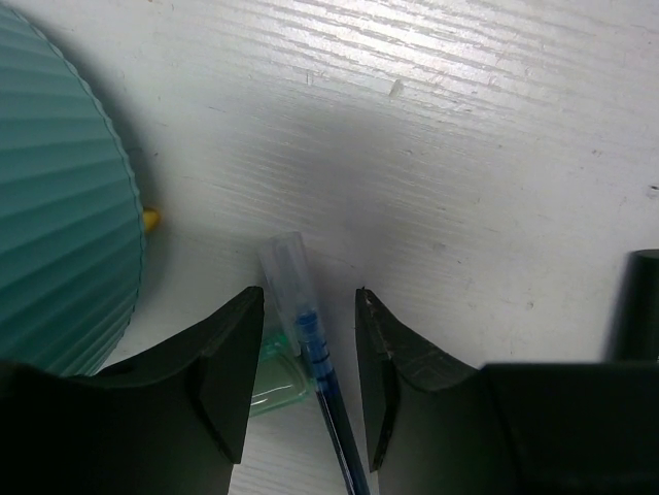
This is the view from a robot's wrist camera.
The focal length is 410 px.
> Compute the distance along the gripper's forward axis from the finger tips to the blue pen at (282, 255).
1.2 cm
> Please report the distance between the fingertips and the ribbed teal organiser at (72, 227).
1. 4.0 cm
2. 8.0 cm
2. 8.0 cm
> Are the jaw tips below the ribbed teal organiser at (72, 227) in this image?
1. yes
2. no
1. yes
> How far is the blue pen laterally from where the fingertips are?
Left 0.9 cm
